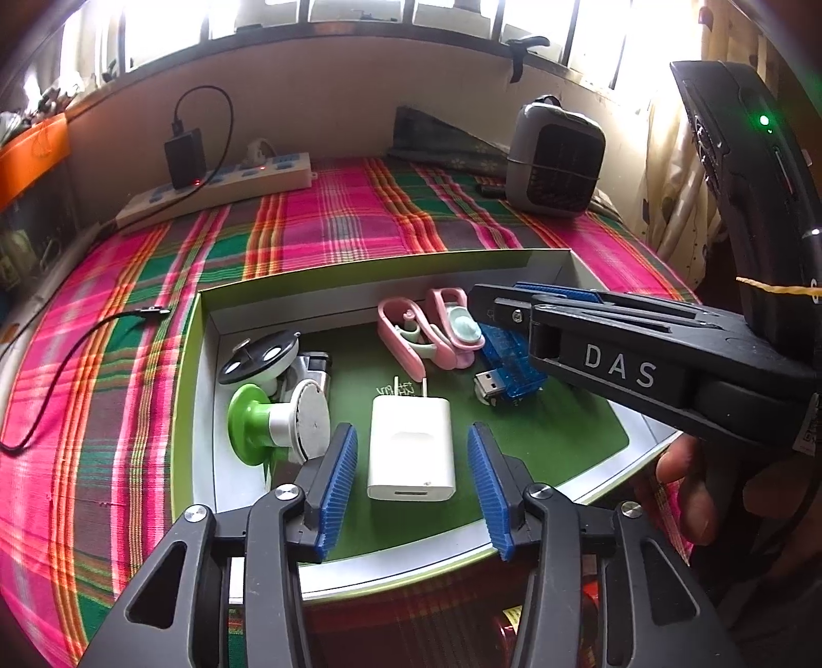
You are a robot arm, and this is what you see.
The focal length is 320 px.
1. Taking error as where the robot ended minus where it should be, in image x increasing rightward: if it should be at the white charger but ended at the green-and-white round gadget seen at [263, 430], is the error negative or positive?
negative
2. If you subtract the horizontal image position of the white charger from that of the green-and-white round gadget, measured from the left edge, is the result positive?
no
